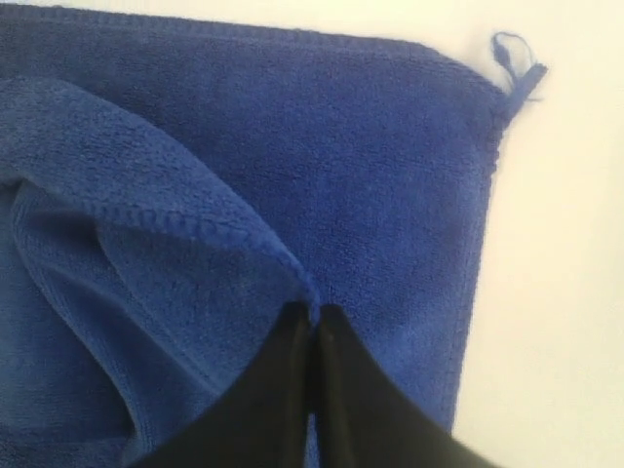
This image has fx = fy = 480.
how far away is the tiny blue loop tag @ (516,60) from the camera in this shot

around 7.0 in

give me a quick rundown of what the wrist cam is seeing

A blue cloth with stitched edges is spread on a pale surface, with part of it folded over on the left. A small loop and some loose threads stick out at one corner. Dark, blurry gripper parts show at the bottom of the frame.

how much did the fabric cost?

Can't tell from a photo.

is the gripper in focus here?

No, it's blurry.

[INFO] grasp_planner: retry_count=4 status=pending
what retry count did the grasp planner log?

The grasp planner logged a retry count of 4.

